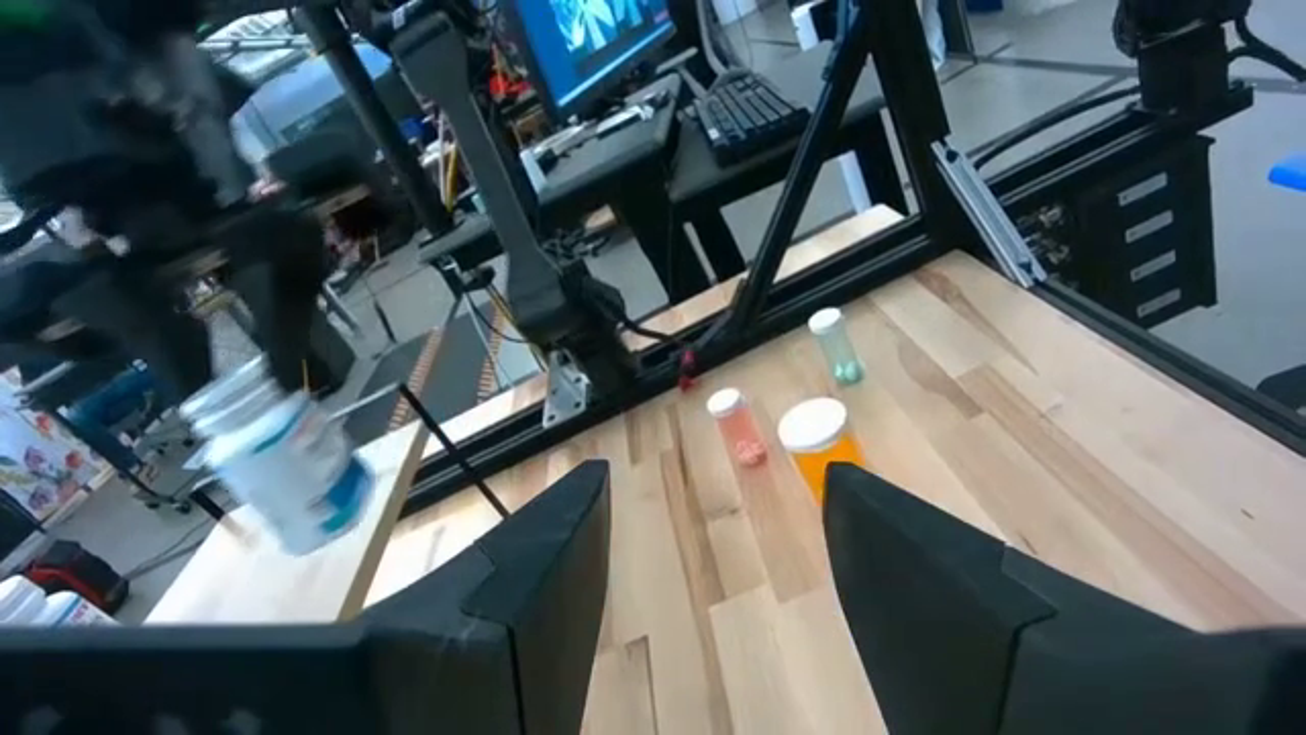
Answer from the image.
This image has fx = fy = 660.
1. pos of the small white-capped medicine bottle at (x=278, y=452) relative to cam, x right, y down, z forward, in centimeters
(-16.0, 3.3, 27.6)
